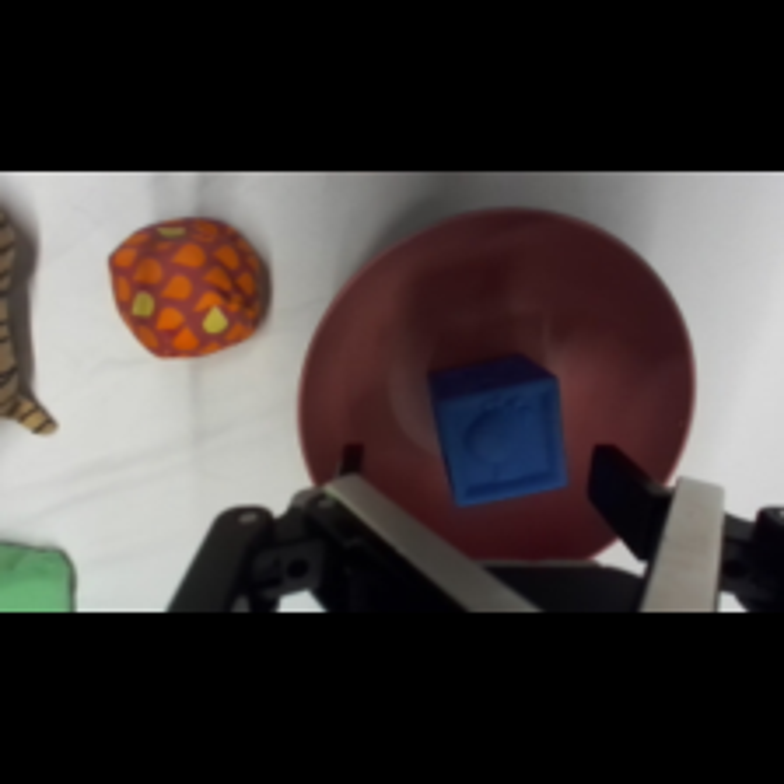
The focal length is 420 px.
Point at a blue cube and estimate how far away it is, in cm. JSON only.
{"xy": [498, 428], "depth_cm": 19.9}
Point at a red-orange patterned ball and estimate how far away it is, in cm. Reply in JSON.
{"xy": [187, 285], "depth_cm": 17.5}
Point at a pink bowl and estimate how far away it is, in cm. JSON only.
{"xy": [603, 288], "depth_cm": 19.8}
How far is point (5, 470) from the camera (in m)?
0.253
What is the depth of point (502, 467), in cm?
20.5
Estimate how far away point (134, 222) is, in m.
0.218
